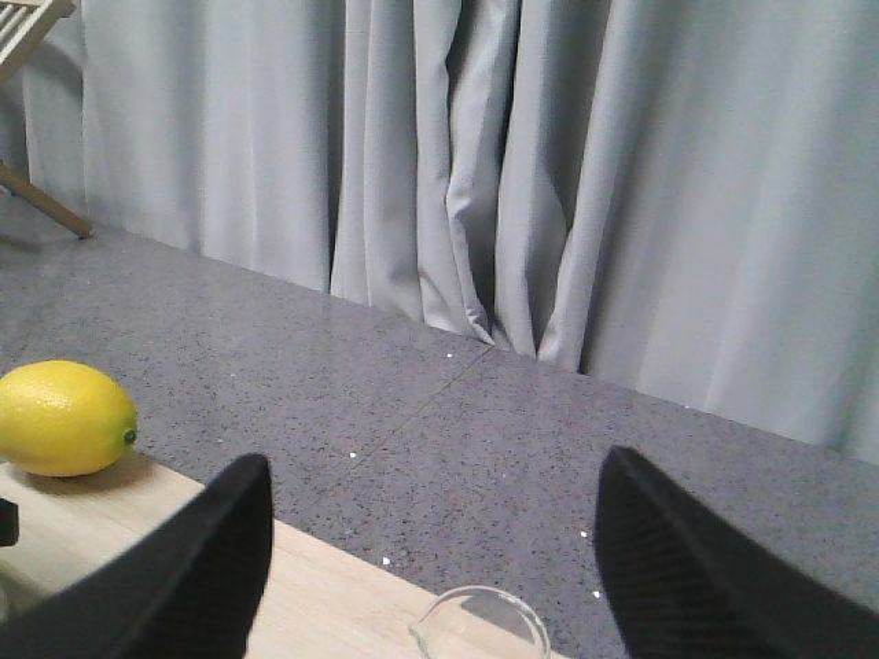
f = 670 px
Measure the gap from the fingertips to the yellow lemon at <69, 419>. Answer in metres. It's 0.317 m.
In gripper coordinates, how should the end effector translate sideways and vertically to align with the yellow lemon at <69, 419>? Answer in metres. The gripper should go 0.197 m to the left and 0.108 m down.
